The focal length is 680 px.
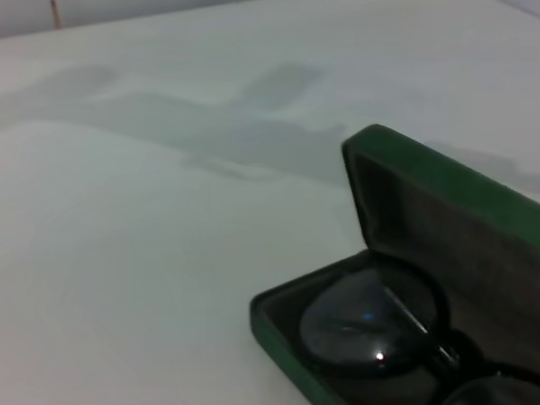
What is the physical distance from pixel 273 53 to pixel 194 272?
259 millimetres

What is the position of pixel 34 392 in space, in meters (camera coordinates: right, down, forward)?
(-0.093, 0.075, 0.265)

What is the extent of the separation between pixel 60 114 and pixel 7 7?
16.0cm

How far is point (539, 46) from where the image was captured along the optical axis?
0.511 m

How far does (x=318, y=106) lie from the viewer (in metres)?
0.446

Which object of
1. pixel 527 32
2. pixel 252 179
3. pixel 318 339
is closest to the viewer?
pixel 318 339

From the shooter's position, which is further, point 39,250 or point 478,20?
point 478,20

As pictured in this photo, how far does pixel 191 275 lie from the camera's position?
320 mm

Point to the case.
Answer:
(459,189)

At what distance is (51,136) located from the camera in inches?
17.03

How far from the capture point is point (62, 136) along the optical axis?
43.2cm

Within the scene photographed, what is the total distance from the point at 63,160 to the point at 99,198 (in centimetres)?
5.1

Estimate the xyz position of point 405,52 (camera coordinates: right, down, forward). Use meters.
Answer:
(0.100, -0.111, 0.516)

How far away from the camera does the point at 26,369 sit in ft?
0.900

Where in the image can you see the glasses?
(371, 323)

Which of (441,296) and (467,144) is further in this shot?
(467,144)

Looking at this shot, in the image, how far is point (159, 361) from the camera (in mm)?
276

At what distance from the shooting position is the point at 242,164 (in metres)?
0.391

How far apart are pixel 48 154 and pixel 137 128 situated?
0.057 m
